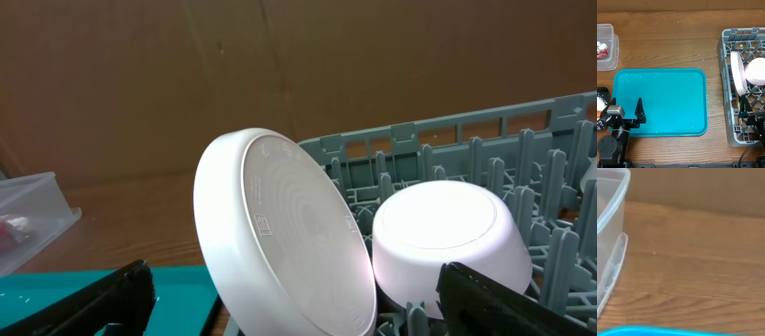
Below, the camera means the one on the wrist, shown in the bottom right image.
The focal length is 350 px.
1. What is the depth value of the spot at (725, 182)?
59.4cm
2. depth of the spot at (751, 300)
40.3cm
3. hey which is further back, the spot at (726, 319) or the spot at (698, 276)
the spot at (698, 276)
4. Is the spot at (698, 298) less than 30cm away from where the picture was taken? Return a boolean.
false
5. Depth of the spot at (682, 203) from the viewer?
62.2cm
